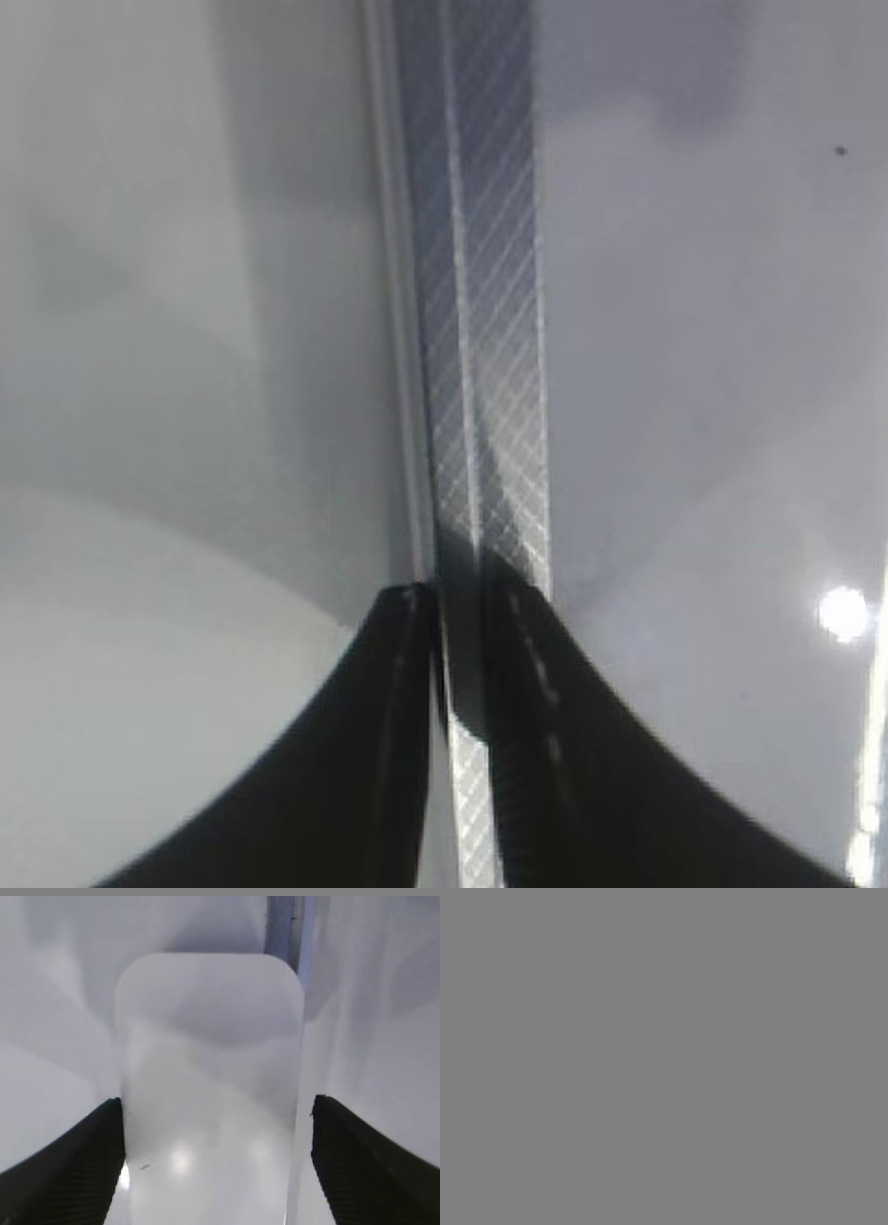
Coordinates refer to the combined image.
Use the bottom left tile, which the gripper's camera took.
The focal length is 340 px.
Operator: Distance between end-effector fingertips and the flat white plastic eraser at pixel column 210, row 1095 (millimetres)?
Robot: 11 millimetres
